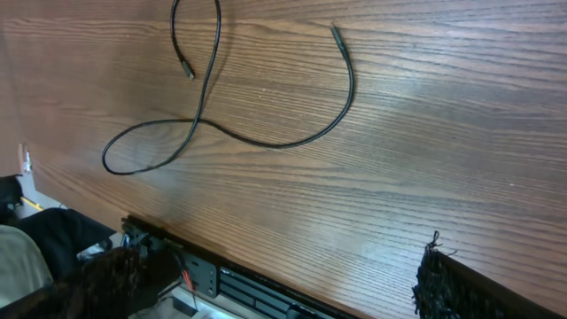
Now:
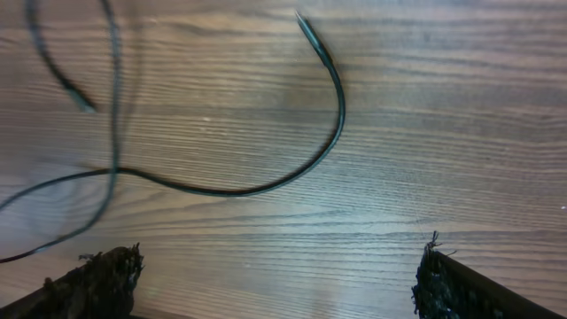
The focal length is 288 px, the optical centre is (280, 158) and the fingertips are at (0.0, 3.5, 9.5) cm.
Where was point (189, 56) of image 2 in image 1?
[260, 46]
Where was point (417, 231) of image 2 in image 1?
[400, 192]
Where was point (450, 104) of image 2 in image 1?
[428, 93]
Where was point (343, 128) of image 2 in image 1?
[352, 104]
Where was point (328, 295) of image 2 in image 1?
[327, 240]
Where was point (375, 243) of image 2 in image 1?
[367, 198]
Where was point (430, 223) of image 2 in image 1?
[409, 187]
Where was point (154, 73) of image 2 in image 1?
[236, 55]
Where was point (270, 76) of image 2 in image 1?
[309, 64]
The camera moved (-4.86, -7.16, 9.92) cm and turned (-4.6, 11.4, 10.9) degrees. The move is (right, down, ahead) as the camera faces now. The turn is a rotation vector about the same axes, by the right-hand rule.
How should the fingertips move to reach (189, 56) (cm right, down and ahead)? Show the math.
In image 1: (260, 46)
Lens distortion: small
Corrected for the turn = (260, 46) rotated by (4.6, -11.4, -10.9) degrees = (174, 25)
Shift in y = 25 - 56 = -31 px
Pixels from centre = 25 - 158 = -133 px
Depth = (focal length * move down - pixels from centre * move ahead) / shift = (288 * (-7.16) - (-133) * 9.92) / (-31) = (-2062.08 - (-1319.36)) / (-31) = -742.72 / (-31) = 24.0 cm
Right of the camera: about -7.7 cm
Down from the camera: about -8.5 cm
Offset = (right, down, depth) - fingertips = (-7.7, -8.5, 24.0) - (0.0, 3.5, 9.5) = (-7.7, -12.0, 14.5) cm
Would closing now pinch that exact spot? no
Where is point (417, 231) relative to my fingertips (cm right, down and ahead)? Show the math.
In image 1: (400, 192)
Lens distortion: small
Corrected for the turn = (400, 192) rotated by (4.6, -11.4, -10.9) degrees = (339, 151)
Shift in y = 151 - 231 = -80 px
Pixels from centre = 151 - 158 = -7 px
Depth = (focal length * move down - pixels from centre * move ahead) / shift = (288 * (-7.16) - (-7) * 9.92) / (-80) = (-2062.08 - (-69.44)) / (-80) = -1992.64 / (-80) = 24.9 cm
Right of the camera = (x - centre x) * depth / focal length = (417 - 280) * 24.9 / 288 = 11.8 cm
Down from the camera = (y - centre y) * depth / focal length = (231 - 158) * 24.9 / 288 = 6.3 cm
Offset = (right, down, depth) - fingertips = (11.8, 6.3, 24.9) - (0.0, 3.5, 9.5) = (11.8, 2.8, 15.4) cm
Would closing now pinch that exact spot? no
